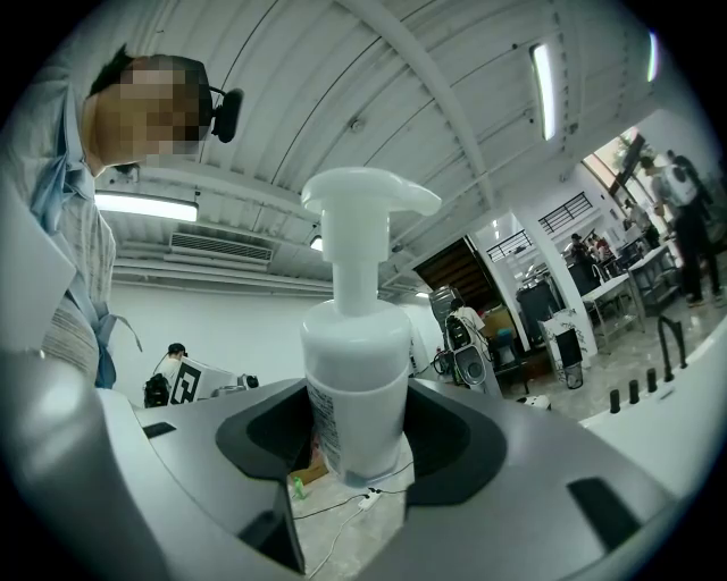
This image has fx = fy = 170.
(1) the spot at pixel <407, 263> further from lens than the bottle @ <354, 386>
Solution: yes
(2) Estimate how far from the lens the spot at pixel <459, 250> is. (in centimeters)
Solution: 324.7
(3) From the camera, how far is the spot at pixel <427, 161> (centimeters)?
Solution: 159.9
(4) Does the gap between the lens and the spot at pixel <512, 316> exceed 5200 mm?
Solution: no
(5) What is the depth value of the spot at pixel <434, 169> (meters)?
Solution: 1.712
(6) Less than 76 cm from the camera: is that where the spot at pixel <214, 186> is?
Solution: no
